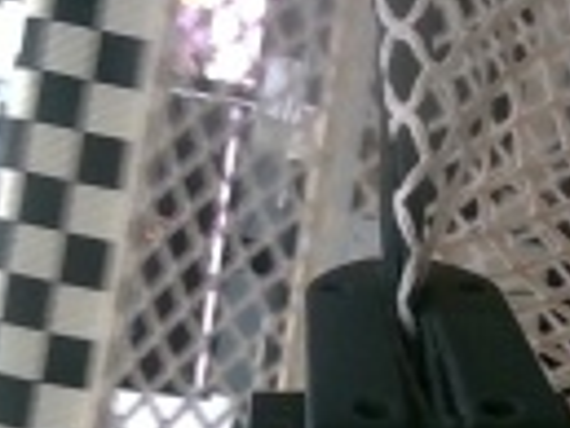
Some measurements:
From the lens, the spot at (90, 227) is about 16 centimetres away.
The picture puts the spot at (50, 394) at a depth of 15 centimetres.
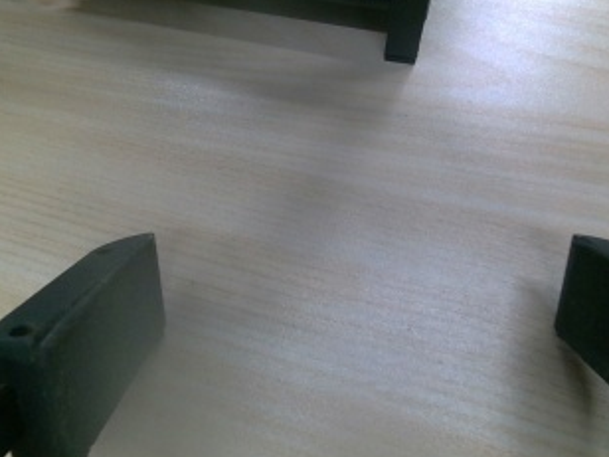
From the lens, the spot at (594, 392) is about 9 centimetres away.
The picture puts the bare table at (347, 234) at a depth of 12 centimetres.
